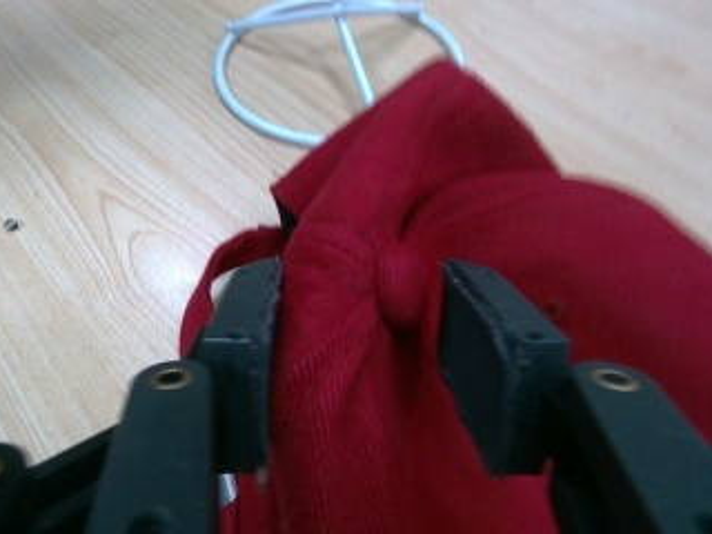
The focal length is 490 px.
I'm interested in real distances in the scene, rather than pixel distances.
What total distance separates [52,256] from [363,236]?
0.152m

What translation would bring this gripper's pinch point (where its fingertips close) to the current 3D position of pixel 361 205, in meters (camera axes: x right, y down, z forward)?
(0.001, -0.020, -0.009)

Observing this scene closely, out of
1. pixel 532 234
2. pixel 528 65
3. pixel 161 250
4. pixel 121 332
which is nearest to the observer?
pixel 532 234

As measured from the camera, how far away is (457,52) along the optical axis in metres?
0.277

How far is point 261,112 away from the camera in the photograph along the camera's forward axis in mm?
245

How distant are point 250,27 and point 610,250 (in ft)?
0.774

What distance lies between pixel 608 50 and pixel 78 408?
0.324m

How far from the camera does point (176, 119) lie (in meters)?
0.239

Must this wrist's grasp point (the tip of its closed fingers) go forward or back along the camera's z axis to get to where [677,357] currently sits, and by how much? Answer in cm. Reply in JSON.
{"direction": "forward", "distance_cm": 3.4}

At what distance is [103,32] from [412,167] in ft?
0.840

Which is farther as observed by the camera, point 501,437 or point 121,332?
point 121,332

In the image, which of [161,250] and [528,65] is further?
[528,65]

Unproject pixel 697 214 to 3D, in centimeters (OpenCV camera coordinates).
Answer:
(14.8, -2.3, 22.2)

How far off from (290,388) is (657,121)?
0.850 feet

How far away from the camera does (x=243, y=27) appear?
280 mm

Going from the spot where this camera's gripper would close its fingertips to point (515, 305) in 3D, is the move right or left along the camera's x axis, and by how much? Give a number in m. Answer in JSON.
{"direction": "right", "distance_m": 0.026}

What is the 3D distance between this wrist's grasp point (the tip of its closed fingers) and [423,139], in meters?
0.046

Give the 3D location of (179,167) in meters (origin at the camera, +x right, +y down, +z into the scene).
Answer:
(-0.083, -0.046, 0.220)

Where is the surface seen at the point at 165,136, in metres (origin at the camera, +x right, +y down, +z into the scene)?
(-0.094, -0.064, 0.231)

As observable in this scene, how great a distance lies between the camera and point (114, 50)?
26.9cm

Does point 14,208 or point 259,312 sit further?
point 14,208

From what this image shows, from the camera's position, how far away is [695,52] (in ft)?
0.961

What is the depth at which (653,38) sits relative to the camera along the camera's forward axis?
29.9cm

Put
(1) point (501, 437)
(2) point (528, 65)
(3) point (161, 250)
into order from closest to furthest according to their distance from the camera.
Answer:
(1) point (501, 437)
(3) point (161, 250)
(2) point (528, 65)

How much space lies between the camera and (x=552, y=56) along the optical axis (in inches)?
11.18

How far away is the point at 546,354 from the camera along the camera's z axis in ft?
0.233
